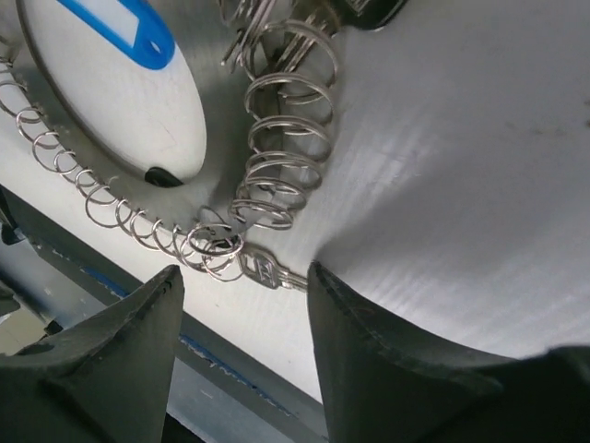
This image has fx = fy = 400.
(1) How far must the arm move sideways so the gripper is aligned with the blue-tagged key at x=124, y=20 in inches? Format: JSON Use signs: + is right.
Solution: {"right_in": -1.3}
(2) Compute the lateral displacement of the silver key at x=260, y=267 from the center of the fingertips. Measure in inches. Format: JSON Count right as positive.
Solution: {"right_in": 0.3}
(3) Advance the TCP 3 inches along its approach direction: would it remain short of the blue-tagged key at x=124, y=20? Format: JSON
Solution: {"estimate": false}
